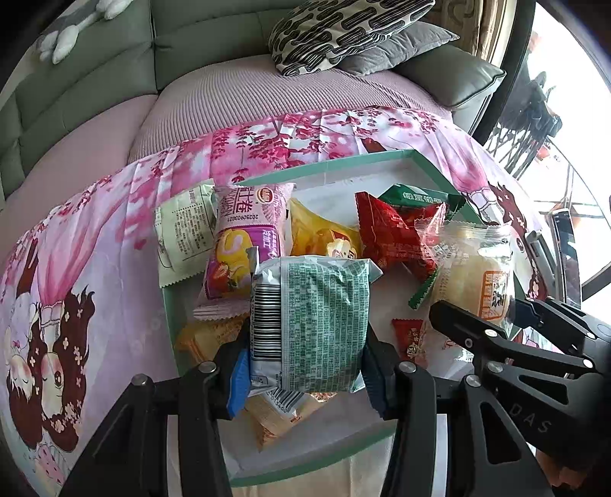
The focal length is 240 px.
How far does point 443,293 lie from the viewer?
0.411 ft

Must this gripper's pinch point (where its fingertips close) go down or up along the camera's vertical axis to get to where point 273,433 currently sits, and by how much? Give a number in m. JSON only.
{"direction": "down", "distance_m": 0.066}

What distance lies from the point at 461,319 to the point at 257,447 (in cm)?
15.7

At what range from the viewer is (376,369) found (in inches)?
3.11

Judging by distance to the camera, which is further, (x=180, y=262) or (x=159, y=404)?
(x=180, y=262)

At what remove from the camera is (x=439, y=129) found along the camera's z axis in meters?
0.329

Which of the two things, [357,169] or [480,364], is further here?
[357,169]

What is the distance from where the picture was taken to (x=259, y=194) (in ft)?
0.492

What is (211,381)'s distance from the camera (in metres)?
0.070

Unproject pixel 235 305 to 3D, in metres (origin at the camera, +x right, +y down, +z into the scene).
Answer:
(-0.039, 0.024, 0.127)

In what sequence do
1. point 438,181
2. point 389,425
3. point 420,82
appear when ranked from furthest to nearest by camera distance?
point 420,82 → point 438,181 → point 389,425

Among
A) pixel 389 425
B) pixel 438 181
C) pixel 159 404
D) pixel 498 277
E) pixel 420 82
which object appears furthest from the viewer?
pixel 420 82

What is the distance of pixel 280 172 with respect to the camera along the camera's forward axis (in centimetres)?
21.1

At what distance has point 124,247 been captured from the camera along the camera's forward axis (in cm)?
19.9

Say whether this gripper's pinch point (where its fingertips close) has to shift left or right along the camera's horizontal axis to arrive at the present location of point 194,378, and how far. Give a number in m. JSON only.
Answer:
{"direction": "left", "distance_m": 0.039}

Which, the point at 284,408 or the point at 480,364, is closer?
the point at 480,364

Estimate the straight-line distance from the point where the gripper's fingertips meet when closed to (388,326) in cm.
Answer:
7.7

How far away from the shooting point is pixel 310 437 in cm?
13.1

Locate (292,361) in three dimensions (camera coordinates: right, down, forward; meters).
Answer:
(-0.005, 0.041, 0.091)

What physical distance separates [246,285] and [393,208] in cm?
13.0

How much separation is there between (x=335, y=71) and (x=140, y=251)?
1.760 feet

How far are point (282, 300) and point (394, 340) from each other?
0.374 ft

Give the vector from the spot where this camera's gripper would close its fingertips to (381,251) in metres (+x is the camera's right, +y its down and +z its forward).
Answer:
(0.054, -0.043, 0.026)

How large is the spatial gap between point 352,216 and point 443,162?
0.650 feet

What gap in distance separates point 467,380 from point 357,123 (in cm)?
36.1

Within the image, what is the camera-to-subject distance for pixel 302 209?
16.1 centimetres

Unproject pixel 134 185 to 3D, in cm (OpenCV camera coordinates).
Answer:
(-22.8, -10.3, 24.2)
